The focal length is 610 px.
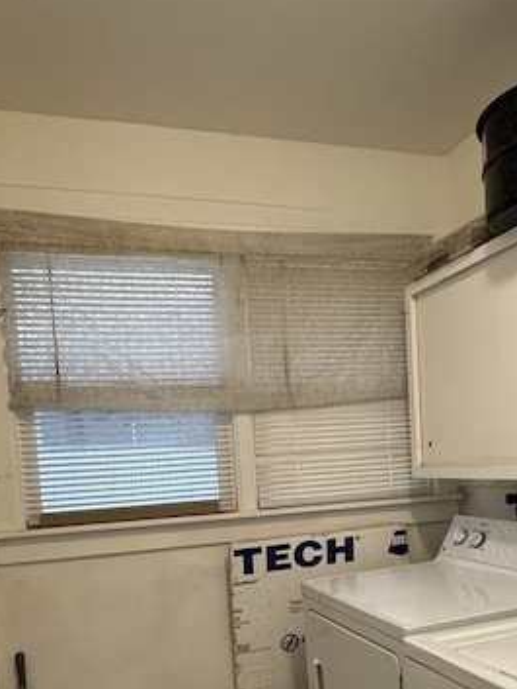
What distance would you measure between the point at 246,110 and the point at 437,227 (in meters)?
0.93

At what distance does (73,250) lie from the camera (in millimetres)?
2336

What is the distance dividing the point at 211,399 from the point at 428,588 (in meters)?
1.04

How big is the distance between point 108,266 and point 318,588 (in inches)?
53.4

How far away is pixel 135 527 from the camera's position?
2.20 m

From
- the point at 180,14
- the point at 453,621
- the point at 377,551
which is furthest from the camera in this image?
the point at 377,551

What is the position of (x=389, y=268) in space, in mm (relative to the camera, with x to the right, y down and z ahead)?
(550, -259, 2653)

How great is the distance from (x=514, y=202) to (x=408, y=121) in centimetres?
92

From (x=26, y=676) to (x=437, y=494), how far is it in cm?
176

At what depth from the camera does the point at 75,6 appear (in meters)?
1.99

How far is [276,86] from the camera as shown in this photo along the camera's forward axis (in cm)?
235

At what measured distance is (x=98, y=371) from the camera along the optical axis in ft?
7.40

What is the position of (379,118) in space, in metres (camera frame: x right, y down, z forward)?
(0.47, -0.77, 2.55)

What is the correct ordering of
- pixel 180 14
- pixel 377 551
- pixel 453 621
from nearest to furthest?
pixel 453 621
pixel 180 14
pixel 377 551

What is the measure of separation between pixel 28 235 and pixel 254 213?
2.70ft

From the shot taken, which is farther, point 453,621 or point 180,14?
point 180,14

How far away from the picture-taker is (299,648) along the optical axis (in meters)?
2.21

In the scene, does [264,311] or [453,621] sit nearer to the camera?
[453,621]

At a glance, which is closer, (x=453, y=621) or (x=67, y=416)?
(x=453, y=621)

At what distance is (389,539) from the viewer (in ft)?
7.91

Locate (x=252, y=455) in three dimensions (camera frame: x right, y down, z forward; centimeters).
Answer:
(-2, 47, 238)

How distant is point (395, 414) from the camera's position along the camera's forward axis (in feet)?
8.47

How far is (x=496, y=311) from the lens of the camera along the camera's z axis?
6.36 feet
